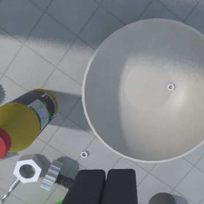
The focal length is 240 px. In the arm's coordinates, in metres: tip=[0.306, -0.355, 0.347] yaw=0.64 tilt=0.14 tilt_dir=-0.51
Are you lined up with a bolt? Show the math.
Bolt: at (55, 178)
Where the gripper would land: (112, 88)
Offset right in the image ≈ -0.087 m
Offset up in the image ≈ -0.126 m
Image right, in the arm's axes = (cos(yaw), sin(yaw)) = (cos(0.64), sin(0.64)) = (0.802, 0.597)
Image up, in the arm's axes = (-sin(yaw), cos(yaw)) = (-0.597, 0.802)
Move = offset right × image right + offset up × image up = -0.087 × (0.802, 0.597) + (-0.126) × (-0.597, 0.802) = (0.005, -0.153) m
Target = tip + move = (0.306, -0.355) + (0.005, -0.153) = (0.311, -0.508) m
Distance to move = √(0.005² + (-0.153)²) = 0.153 m
Lined up (within 0.02 m)? 0.153 ≥ 0.02, so no
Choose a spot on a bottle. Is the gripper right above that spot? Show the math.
Bottle: at (15, 125)
Where the gripper would land: (112, 88)
Offset right in the image ≈ -0.099 m
Offset up in the image ≈ -0.016 m
Image right, in the arm's axes = (cos(yaw), sin(yaw)) = (cos(0.64), sin(0.64)) = (0.802, 0.597)
Image up, in the arm's axes = (-sin(yaw), cos(yaw)) = (-0.597, 0.802)
Move = offset right × image right + offset up × image up = -0.099 × (0.802, 0.597) + (-0.016) × (-0.597, 0.802) = (-0.070, -0.072) m
Target = tip + move = (0.306, -0.355) + (-0.070, -0.072) = (0.236, -0.427) m
Distance to move = √((-0.070)² + (-0.072)²) = 0.100 m
Lined up (within 0.02 m)? 0.100 ≥ 0.02, so no
